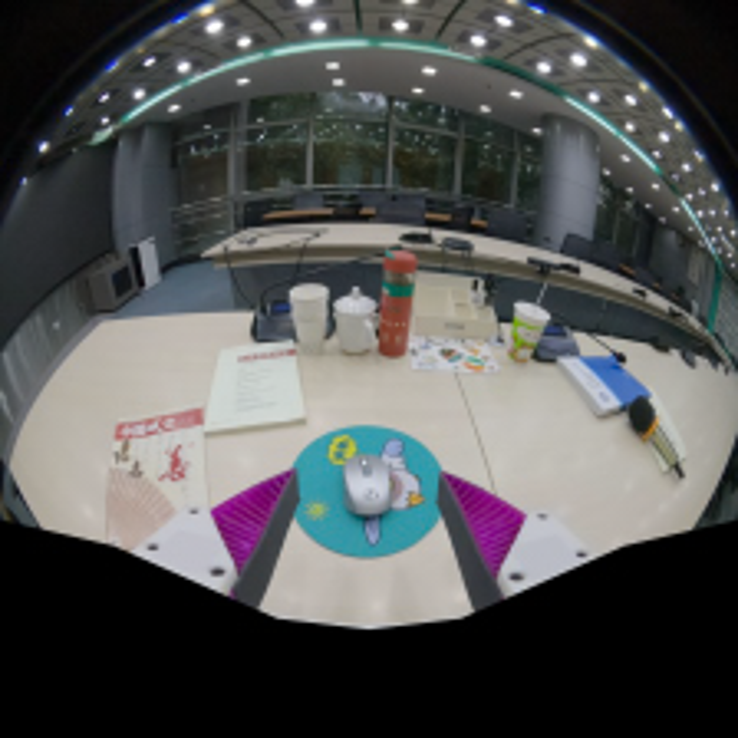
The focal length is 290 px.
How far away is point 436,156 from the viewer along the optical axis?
4.051m

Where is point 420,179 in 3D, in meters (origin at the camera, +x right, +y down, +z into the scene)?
(0.911, -3.396, 4.332)

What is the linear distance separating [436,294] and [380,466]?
51.8cm

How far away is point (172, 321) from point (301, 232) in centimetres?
143.0

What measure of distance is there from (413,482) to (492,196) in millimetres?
5938

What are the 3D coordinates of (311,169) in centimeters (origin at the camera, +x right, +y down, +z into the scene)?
(-98.6, -336.4, 396.5)

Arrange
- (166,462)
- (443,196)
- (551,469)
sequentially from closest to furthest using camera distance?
1. (166,462)
2. (551,469)
3. (443,196)

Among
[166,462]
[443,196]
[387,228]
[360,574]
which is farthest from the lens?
[443,196]

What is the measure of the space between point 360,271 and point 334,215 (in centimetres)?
79.0

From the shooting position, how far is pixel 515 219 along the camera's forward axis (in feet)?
8.779

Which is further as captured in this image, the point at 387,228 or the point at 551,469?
the point at 387,228

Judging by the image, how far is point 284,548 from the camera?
0.956 feet

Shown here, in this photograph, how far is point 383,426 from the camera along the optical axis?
0.468 m

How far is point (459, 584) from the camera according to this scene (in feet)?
0.843

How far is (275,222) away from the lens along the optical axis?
3.275 meters

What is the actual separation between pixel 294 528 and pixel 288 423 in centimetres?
19.1

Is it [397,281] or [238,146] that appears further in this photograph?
[238,146]

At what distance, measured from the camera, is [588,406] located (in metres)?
0.517

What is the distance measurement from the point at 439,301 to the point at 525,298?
3.018m

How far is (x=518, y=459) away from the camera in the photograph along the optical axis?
1.359 feet

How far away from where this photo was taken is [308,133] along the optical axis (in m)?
3.529

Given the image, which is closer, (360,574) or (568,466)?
(360,574)

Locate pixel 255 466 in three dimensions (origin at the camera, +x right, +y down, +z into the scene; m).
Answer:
(-0.170, 0.146, 0.389)
